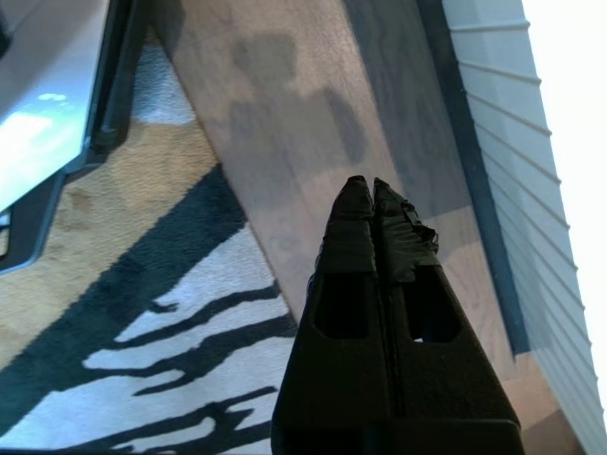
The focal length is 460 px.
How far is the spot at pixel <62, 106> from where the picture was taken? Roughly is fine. Roughly 38 cm.
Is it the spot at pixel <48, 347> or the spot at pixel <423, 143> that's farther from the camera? The spot at pixel <48, 347>.
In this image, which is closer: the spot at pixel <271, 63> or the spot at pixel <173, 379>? The spot at pixel <271, 63>.
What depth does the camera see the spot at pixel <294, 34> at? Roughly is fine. Roughly 55 cm.
